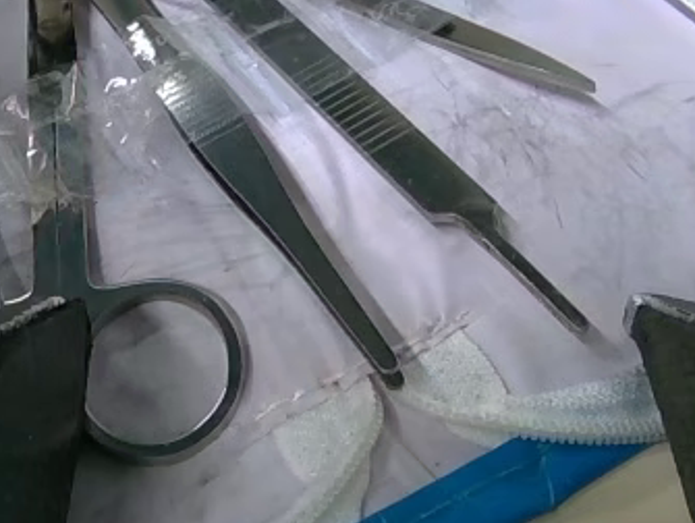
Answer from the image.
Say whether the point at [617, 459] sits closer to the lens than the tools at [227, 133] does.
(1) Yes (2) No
(1) Yes
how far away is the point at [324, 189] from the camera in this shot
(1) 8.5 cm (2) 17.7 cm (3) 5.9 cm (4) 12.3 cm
(4) 12.3 cm
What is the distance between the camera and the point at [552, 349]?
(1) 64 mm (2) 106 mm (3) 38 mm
(2) 106 mm
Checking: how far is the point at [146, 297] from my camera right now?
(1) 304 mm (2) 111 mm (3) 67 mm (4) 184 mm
(2) 111 mm
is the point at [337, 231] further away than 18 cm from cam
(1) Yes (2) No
(2) No
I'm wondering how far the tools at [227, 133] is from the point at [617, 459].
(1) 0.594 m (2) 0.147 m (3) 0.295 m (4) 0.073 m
(4) 0.073 m
